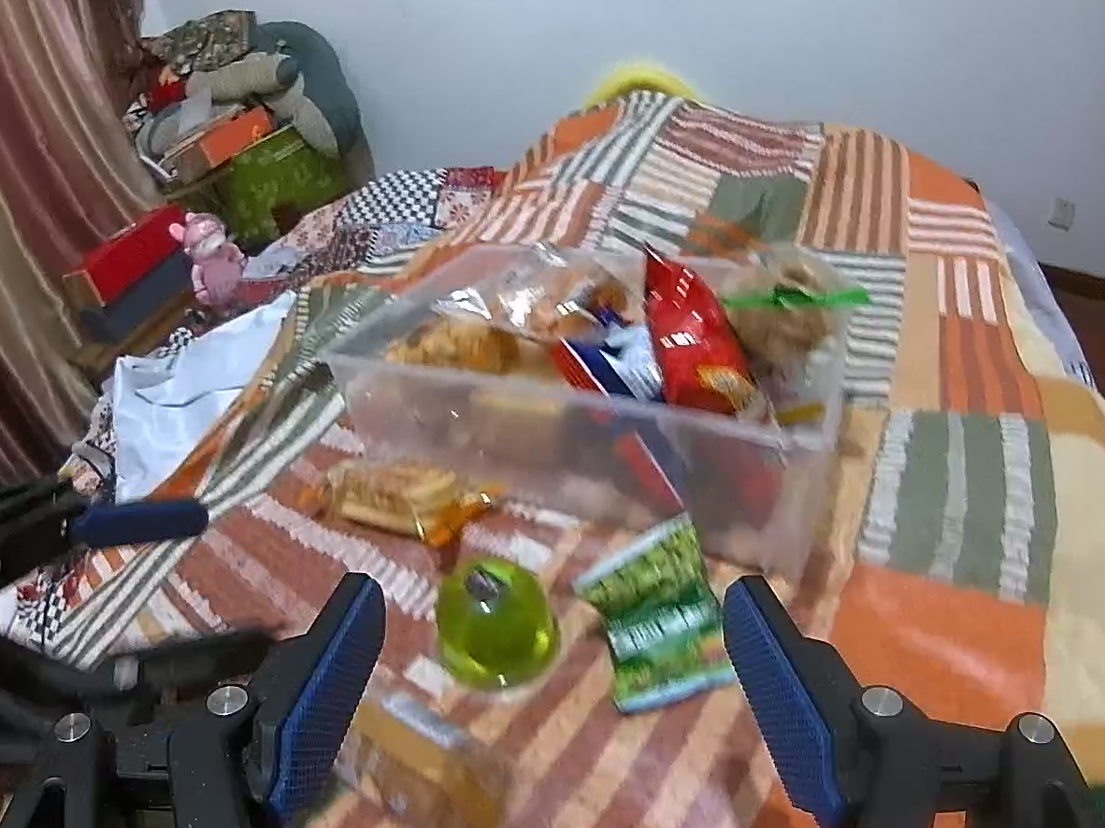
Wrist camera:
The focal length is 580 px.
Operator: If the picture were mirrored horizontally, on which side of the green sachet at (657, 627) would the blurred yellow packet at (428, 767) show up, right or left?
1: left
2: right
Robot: 2: right
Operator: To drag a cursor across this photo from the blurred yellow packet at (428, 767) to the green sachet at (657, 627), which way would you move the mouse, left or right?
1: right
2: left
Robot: 1: right
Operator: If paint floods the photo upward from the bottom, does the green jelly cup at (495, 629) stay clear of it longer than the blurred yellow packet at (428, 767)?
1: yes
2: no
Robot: 1: yes
